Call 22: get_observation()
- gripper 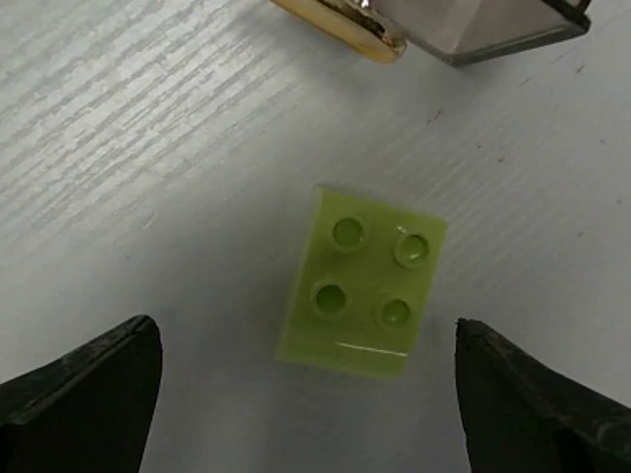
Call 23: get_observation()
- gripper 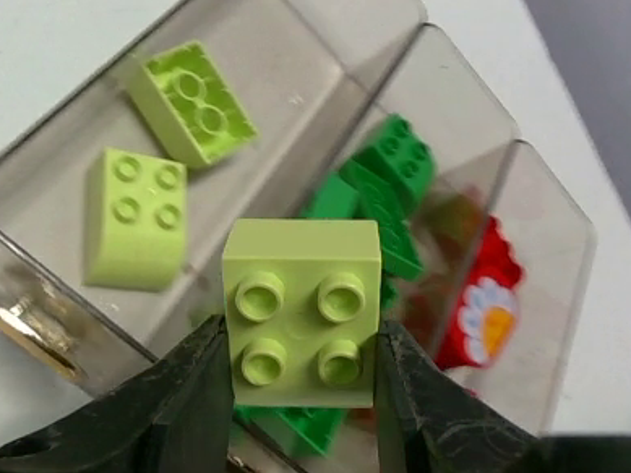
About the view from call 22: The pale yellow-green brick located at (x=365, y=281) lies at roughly one hundred fifty-two millimetres from the camera.
